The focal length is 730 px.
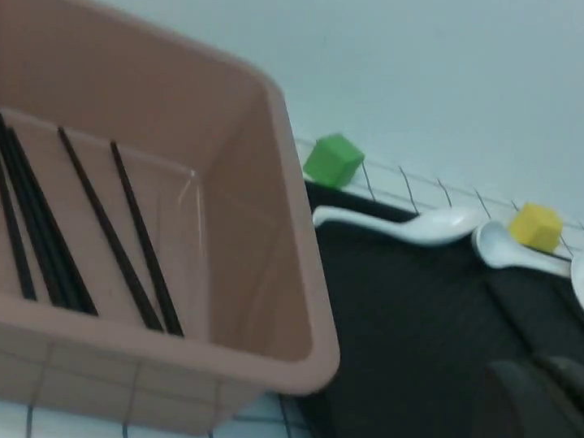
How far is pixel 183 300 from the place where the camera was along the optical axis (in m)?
0.461

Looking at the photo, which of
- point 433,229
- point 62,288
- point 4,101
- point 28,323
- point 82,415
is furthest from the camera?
point 433,229

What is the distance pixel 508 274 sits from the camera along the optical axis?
0.668 m

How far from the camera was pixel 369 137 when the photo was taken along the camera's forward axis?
0.723m

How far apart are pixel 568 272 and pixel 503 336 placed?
158 millimetres

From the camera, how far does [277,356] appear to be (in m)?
0.372

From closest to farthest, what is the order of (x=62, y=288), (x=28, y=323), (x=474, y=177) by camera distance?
(x=28, y=323) < (x=62, y=288) < (x=474, y=177)

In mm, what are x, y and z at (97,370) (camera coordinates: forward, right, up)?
(321, -86, -68)

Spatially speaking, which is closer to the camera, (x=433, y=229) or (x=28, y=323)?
(x=28, y=323)

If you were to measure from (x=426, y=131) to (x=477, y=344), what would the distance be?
0.248 metres

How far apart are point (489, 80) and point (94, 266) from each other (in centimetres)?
42.9

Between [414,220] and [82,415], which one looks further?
[414,220]

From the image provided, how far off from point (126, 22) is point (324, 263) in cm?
22.2

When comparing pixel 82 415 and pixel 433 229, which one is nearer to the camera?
pixel 82 415

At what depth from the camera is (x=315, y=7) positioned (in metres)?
0.628

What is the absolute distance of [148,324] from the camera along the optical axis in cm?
42.6

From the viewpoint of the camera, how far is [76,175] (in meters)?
0.506

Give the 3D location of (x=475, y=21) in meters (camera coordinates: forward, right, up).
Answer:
(0.661, 0.160, 0.173)

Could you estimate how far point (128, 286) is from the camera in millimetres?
447

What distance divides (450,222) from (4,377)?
413mm

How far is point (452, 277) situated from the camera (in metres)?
0.619

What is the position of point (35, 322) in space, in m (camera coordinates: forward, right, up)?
(0.281, -0.100, -0.040)

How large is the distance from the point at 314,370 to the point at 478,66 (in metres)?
0.444
